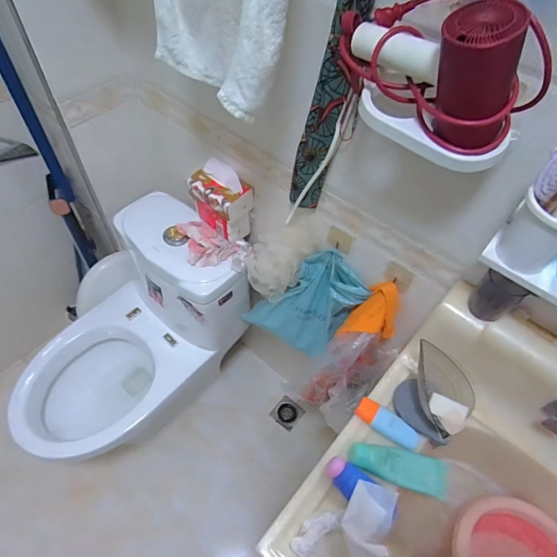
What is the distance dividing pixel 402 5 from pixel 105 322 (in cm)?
115.1

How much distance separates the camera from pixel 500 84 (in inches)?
15.65

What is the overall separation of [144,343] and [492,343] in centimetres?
95.0

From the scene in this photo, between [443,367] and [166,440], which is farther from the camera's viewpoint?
[166,440]

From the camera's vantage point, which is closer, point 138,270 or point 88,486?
point 138,270

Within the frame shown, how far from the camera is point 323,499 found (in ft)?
1.941

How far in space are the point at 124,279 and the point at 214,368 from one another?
0.483 meters

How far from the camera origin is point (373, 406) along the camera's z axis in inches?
26.27

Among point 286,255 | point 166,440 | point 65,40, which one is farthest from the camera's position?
point 166,440

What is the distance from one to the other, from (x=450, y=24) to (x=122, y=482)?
1.468 meters

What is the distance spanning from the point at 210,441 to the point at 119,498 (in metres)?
0.346

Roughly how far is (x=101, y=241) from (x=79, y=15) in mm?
670

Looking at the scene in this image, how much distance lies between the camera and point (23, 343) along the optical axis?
156.9 cm

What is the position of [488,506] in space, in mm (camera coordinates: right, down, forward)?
(377, 409, 685)

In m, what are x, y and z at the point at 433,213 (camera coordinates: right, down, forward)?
(0.257, -0.106, 0.653)

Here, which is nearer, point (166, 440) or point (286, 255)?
point (286, 255)

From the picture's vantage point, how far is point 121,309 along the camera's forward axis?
50.65 inches

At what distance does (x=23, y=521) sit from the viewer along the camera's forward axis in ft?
3.886

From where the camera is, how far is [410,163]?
0.625 metres

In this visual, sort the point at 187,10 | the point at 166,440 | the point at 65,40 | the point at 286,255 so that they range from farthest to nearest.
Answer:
the point at 166,440 → the point at 65,40 → the point at 286,255 → the point at 187,10

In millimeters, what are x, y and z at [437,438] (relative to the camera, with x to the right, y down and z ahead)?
(268, 270, 651)

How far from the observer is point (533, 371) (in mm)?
624

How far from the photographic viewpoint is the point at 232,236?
3.352 feet
